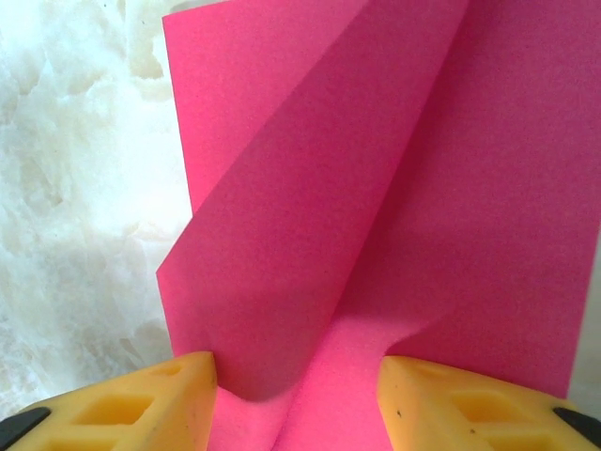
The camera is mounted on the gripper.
Report the point-to-point distance between the pink paper at (394, 189) and the spot at pixel (192, 356).
A) 0.023 m
B) 0.037 m
C) 0.096 m
D) 0.059 m
-> D) 0.059 m
The spot at pixel (192, 356) or the spot at pixel (471, 25): which one is farther away from the camera?
A) the spot at pixel (471, 25)
B) the spot at pixel (192, 356)
-> B) the spot at pixel (192, 356)
Depth-wise, the spot at pixel (531, 104) or the spot at pixel (241, 413): which comes first?
A) the spot at pixel (241, 413)
B) the spot at pixel (531, 104)
-> B) the spot at pixel (531, 104)
The spot at pixel (69, 123) and the spot at pixel (59, 282): how much farther off is the second one?
A) 0.044 m
B) 0.068 m
C) 0.018 m
D) 0.028 m
-> A) 0.044 m
